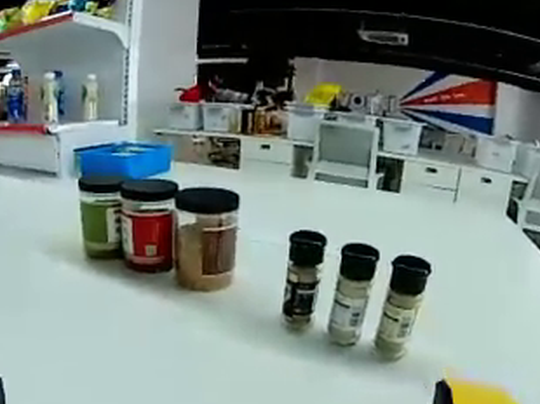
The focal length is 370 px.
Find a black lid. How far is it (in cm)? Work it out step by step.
Pixel: (195, 199)
Opposite edges: (176, 201), (239, 201)
Size in pixels = 239 - 176 = 63 px
Actual size: about 7.9 cm
Distance = focal length * actual size / size in pixels = 370 * 7.9 / 63 = 46.4 cm
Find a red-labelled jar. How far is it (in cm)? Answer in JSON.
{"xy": [145, 197], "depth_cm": 48.8}
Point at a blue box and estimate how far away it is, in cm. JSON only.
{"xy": [115, 159], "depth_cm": 104.2}
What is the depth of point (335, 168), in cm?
243.6
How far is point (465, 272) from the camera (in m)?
0.538
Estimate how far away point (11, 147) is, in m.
1.184
